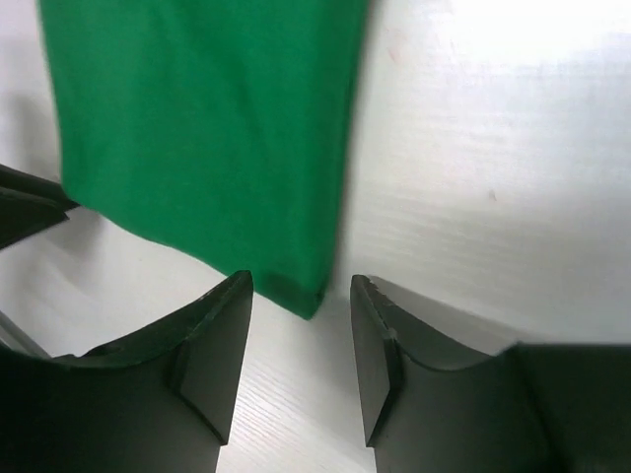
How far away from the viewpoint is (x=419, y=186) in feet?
0.425

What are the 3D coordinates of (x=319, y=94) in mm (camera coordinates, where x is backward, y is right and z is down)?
(-136, 1, -52)

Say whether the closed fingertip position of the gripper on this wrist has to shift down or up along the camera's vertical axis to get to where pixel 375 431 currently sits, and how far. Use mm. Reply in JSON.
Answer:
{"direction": "down", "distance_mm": 31}

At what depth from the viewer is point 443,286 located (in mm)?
132

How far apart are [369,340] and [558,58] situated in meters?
0.090

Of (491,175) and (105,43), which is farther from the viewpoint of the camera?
(105,43)

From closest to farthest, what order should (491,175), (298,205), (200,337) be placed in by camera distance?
(200,337), (491,175), (298,205)

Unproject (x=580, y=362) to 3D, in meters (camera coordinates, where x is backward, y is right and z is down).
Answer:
(-0.034, 0.024, 0.011)

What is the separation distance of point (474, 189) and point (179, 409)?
0.101m

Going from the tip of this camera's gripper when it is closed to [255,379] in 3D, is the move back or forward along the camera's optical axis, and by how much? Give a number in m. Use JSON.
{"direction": "forward", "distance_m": 0.054}

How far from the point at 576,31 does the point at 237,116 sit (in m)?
0.118

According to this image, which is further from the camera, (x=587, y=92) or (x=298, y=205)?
(x=298, y=205)

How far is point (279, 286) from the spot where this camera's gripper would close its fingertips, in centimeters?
2.2

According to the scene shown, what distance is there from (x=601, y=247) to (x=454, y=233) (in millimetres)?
40

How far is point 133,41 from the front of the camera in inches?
7.49

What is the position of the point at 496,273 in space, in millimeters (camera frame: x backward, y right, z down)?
(-121, 57, 10)

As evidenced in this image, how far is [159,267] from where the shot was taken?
233 millimetres

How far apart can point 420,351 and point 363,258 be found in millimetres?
73

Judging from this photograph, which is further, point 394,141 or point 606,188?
point 394,141

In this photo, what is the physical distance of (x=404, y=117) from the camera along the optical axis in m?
0.127

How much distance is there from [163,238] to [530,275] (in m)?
0.179

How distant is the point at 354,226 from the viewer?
147mm

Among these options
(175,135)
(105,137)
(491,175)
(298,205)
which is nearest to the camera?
(491,175)

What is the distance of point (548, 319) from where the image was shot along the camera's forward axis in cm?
11.5

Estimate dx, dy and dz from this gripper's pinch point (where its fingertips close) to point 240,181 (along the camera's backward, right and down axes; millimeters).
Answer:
(-19, -27, -43)

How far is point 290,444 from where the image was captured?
0.652 feet

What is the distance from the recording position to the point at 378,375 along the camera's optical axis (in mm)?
91
